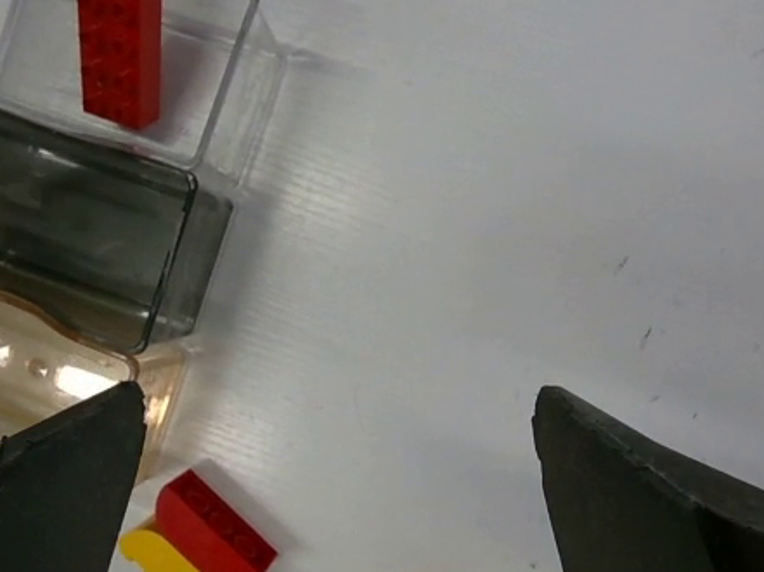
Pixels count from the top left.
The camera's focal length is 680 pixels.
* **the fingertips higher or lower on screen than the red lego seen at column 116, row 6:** lower
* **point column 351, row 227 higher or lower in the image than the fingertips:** higher
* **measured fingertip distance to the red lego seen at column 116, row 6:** 23.7 cm
